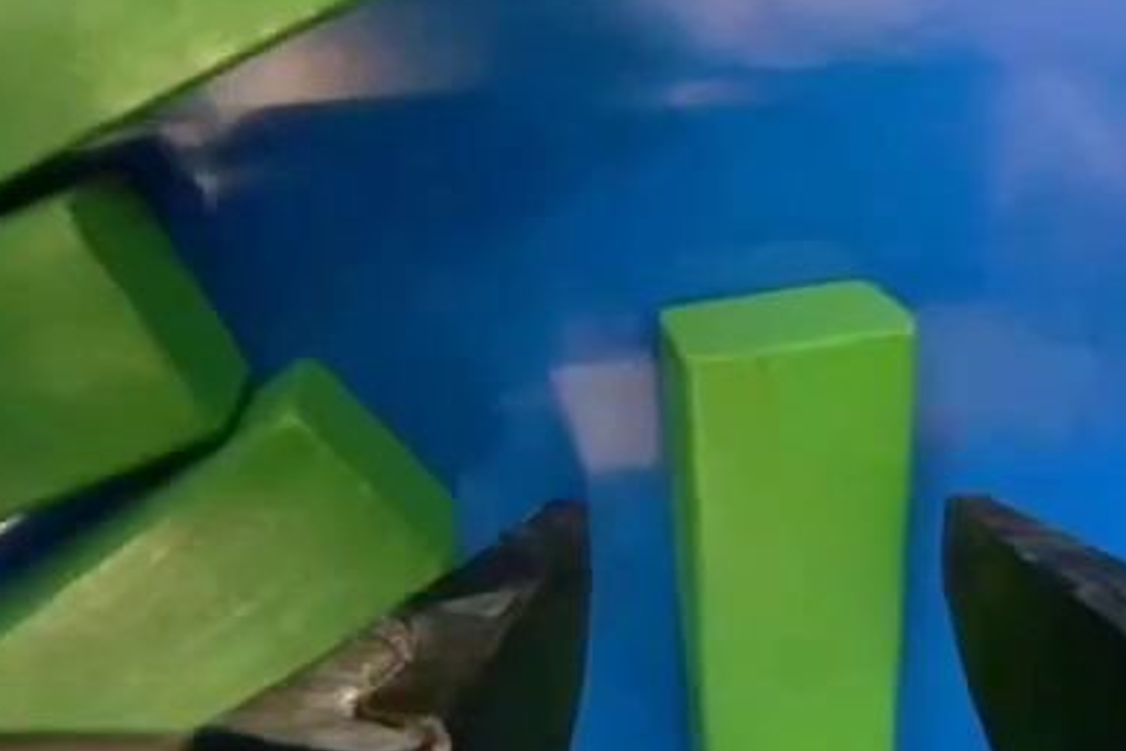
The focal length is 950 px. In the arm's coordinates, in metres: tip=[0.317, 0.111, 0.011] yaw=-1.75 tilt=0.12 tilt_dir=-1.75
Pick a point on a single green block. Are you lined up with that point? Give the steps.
Single green block: at (781, 547)
Going straight down, the gripper lands at: (780, 543)
Error right in the picture ~ -0.001 m
Error up in the picture ~ 0.004 m
Picture right, in the arm's axes = (cos(yaw), sin(yaw)) = (cos(-1.75), sin(-1.75)) = (-0.178, -0.984)
Picture up, in the arm's axes = (-sin(yaw), cos(yaw)) = (0.984, -0.178)
Move = error right * picture right + error up * picture up = -0.001 * (-0.178, -0.984) + 0.004 * (0.984, -0.178) = (0.004, 0.000) m
New position = tip + move = (0.317, 0.111) + (0.004, 0.000) = (0.321, 0.111) m
Distance to move = sqrt(0.004**2 + 0.000**2) = 0.004 m
Lined up (within 0.02 m)? 0.004 < 0.02, so yes
